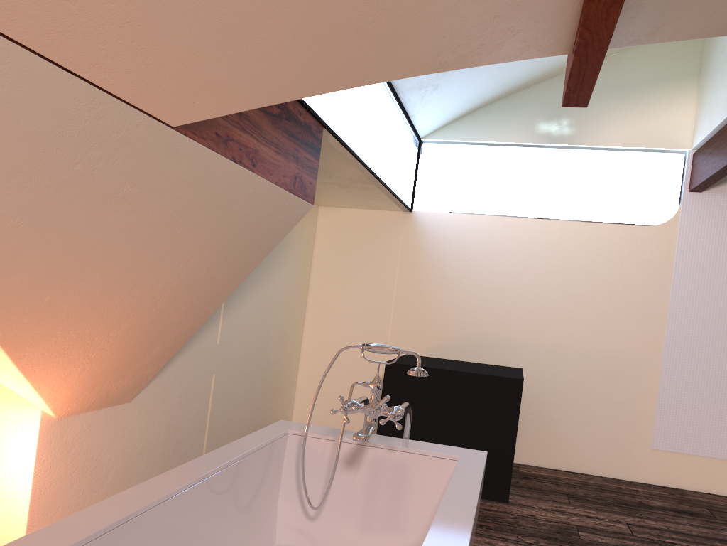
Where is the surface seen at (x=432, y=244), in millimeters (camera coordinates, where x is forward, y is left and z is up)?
(5135, -559, 440)

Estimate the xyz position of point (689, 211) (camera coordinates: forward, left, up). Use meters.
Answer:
(4.69, -2.43, 0.65)

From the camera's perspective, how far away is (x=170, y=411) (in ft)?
11.1

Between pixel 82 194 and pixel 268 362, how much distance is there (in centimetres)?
317

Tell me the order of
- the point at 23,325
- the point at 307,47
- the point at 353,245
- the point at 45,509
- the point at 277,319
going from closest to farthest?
1. the point at 307,47
2. the point at 23,325
3. the point at 45,509
4. the point at 277,319
5. the point at 353,245

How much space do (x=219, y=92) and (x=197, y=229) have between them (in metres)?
0.68

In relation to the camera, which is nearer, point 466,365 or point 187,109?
point 187,109

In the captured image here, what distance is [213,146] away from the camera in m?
1.89

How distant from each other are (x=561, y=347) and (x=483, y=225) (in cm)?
113

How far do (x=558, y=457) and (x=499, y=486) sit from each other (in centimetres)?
119

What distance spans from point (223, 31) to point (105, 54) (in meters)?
0.25

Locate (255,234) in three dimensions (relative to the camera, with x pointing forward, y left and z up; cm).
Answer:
(258, 44, 26)

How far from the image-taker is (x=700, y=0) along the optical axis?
208 cm

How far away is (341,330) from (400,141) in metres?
1.63

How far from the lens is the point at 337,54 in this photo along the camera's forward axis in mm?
1648

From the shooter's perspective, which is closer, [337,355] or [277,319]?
[337,355]

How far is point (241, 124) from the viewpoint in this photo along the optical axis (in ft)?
6.75

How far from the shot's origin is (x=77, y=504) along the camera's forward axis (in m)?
2.75

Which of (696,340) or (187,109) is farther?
(696,340)

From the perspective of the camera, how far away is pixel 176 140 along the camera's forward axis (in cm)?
171

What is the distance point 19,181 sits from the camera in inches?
55.1

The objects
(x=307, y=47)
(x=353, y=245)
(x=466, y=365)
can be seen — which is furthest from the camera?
(x=353, y=245)

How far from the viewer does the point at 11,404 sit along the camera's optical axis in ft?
8.12
